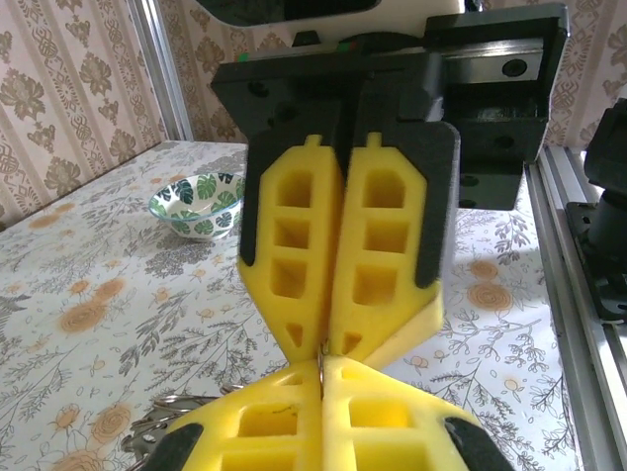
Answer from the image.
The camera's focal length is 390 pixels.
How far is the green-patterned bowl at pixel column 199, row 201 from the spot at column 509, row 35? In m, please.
Roughly 0.472 metres.

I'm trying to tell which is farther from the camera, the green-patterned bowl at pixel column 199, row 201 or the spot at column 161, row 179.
The spot at column 161, row 179.

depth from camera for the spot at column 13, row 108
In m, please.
Roughly 0.565 metres.

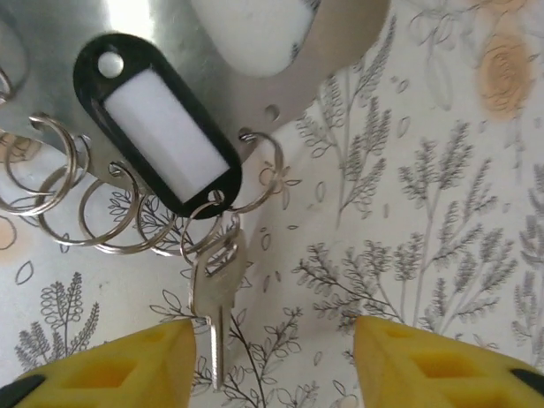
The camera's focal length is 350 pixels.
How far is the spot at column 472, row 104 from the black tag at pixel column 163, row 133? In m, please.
Roughly 0.109 metres.

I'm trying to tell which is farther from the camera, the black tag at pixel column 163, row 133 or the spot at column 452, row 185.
The spot at column 452, row 185.

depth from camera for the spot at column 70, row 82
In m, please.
Roughly 0.082 metres.

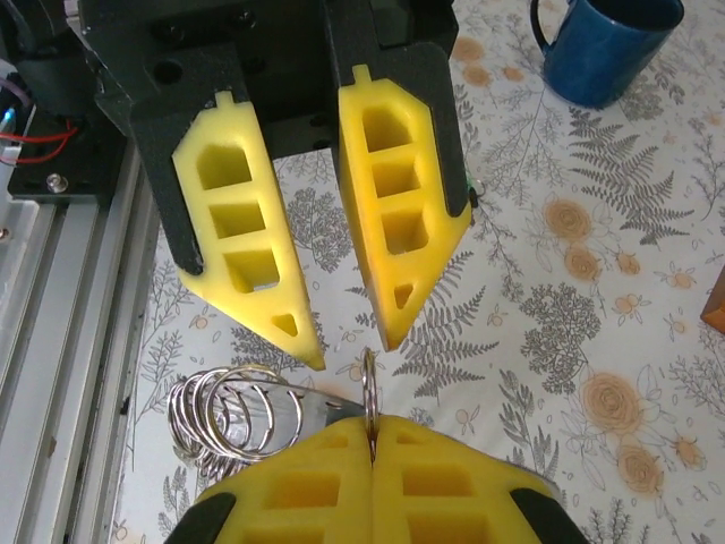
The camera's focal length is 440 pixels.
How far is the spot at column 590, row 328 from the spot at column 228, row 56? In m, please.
Roughly 0.307 metres.

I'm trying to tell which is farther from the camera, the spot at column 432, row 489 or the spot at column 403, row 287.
The spot at column 403, row 287.

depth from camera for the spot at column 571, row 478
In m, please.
Roughly 0.269 metres.

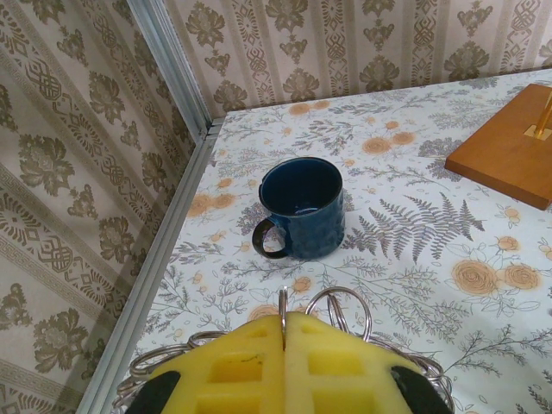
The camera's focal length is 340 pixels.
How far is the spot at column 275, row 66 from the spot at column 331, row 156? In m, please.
Roughly 0.223 metres.

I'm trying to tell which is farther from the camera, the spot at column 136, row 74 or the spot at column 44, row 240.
The spot at column 136, row 74.

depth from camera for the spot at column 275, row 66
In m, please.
Roughly 0.610 metres.

